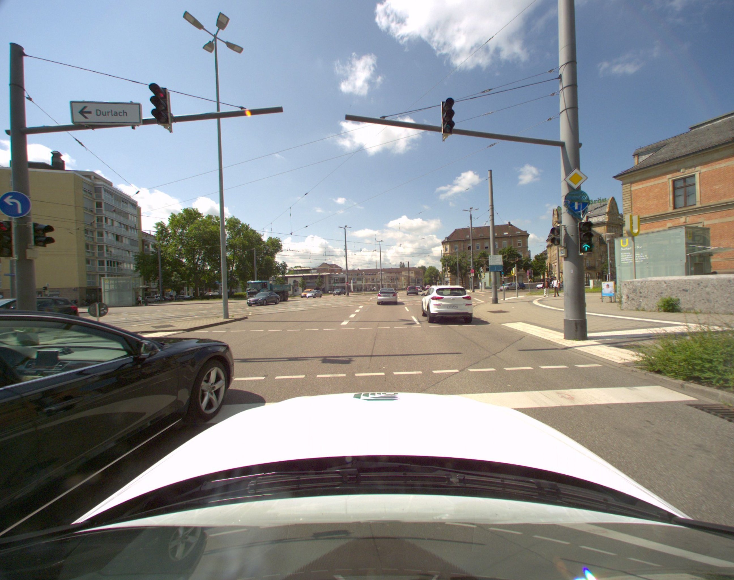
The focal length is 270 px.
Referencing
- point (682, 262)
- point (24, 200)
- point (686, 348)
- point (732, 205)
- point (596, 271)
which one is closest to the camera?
point (686, 348)

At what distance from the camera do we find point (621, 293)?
41.6 feet

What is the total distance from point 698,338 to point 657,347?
512 mm

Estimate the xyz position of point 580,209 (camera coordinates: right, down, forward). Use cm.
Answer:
(559, -209, 736)

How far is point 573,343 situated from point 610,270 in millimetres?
13545

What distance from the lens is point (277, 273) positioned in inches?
3029

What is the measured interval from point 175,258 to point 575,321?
65.7 m

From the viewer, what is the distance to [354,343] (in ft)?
25.1

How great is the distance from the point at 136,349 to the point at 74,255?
66120mm

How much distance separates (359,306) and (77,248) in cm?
5642

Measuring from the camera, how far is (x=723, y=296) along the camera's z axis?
981 cm

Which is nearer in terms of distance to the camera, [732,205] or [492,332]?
[492,332]

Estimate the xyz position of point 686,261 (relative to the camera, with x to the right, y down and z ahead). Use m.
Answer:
(18.37, -1.56, 16.04)

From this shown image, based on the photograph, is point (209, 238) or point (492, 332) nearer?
point (492, 332)

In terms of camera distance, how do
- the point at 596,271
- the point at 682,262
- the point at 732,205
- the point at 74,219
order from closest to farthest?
the point at 682,262 → the point at 732,205 → the point at 74,219 → the point at 596,271

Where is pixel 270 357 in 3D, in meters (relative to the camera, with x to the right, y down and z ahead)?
(-2.30, 1.55, 6.24)

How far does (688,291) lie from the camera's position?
1063 centimetres

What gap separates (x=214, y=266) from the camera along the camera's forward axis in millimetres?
59733

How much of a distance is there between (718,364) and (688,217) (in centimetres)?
2804

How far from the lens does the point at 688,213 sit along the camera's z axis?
72.2 ft

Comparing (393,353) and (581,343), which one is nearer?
(393,353)

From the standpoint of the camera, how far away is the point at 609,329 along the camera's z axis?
8285mm

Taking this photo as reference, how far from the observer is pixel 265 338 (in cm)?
873
